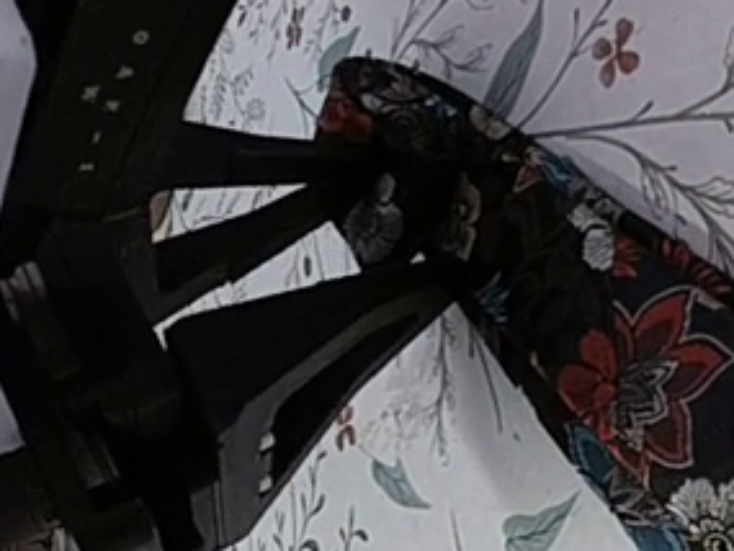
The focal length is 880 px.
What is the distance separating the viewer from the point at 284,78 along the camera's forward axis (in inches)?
13.54

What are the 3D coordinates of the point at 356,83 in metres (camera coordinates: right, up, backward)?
(-0.003, 0.048, -0.217)

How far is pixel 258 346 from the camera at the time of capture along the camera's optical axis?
15.4 cm

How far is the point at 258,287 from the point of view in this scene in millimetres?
337

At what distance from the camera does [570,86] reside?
181 millimetres

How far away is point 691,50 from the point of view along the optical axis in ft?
0.493

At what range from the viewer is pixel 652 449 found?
131mm

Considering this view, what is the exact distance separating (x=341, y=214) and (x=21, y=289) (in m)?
0.093

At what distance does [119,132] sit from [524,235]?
89 millimetres

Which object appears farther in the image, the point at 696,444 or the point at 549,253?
the point at 549,253

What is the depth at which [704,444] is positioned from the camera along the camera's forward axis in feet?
0.401

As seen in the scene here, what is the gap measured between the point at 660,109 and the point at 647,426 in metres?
0.061

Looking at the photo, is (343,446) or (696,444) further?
(343,446)

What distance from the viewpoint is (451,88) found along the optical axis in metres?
0.212

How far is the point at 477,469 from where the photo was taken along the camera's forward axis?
198 millimetres

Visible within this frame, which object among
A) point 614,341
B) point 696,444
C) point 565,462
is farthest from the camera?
point 565,462

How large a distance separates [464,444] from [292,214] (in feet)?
0.229

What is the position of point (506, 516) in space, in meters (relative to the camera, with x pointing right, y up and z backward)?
(0.030, -0.053, -0.186)

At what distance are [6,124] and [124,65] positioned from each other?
1.6 cm

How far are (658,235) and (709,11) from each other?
43 mm

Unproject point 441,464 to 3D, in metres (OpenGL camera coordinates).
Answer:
(0.018, -0.046, -0.211)

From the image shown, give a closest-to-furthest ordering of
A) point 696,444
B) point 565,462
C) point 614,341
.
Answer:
point 696,444, point 614,341, point 565,462
